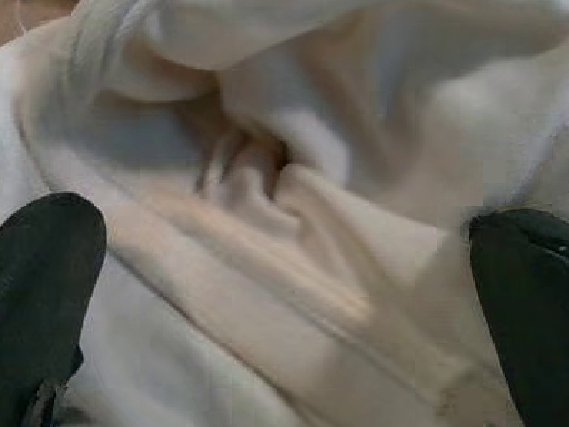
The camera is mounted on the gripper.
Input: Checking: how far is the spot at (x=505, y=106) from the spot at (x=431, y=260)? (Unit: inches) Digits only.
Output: 1.2
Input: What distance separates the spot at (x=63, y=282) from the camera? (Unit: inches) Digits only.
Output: 3.2
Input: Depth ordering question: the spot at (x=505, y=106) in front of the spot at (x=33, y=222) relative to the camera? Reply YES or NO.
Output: NO
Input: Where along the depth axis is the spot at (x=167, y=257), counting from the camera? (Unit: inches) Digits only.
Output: 4.6
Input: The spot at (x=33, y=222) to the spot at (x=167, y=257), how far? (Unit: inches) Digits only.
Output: 1.5
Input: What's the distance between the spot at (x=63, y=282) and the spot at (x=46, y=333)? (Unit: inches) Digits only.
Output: 0.3
